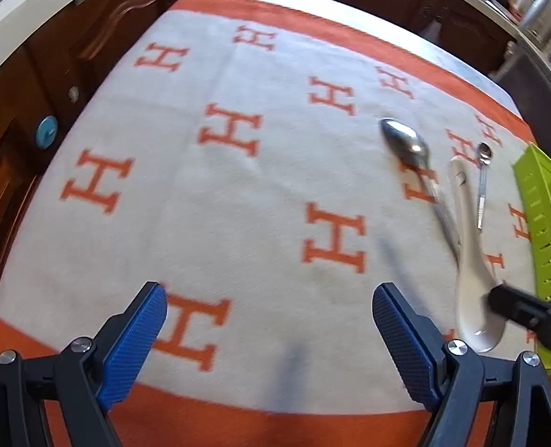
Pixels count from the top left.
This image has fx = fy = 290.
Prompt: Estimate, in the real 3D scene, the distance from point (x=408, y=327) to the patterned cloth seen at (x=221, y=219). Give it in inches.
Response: Approximately 5.2 inches.

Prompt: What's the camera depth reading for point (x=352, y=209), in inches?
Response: Approximately 8.3 inches.

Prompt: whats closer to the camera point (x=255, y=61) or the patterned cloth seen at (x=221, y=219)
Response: The patterned cloth seen at (x=221, y=219).

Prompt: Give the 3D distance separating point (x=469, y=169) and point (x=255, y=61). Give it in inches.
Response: Approximately 10.2 inches.

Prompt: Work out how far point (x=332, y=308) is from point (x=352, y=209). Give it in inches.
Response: Approximately 3.0 inches.

